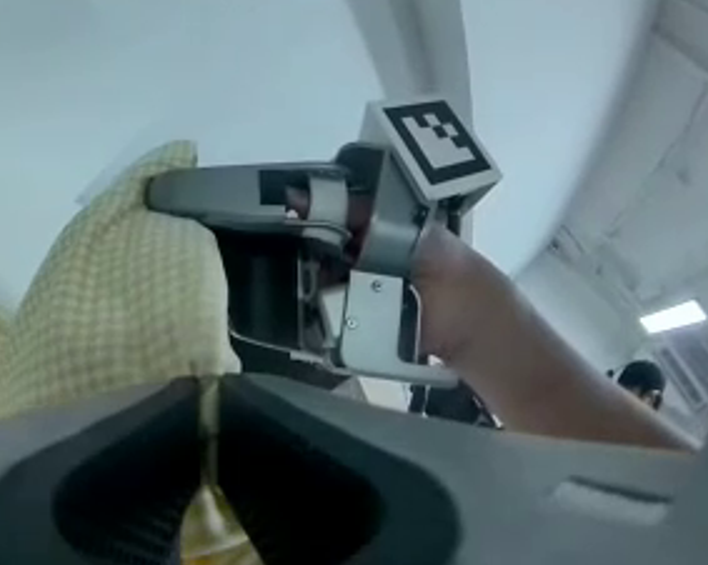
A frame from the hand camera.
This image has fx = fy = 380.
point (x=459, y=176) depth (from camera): 19.2 centimeters.
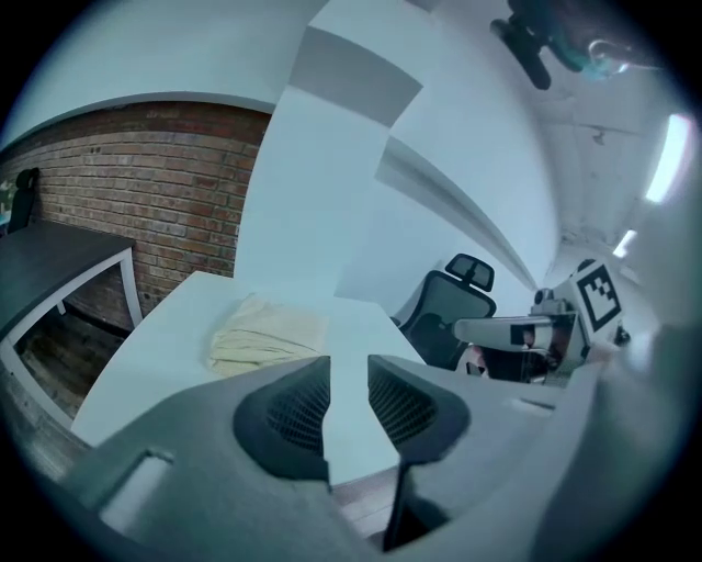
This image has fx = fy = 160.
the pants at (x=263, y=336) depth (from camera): 35.2 centimeters.
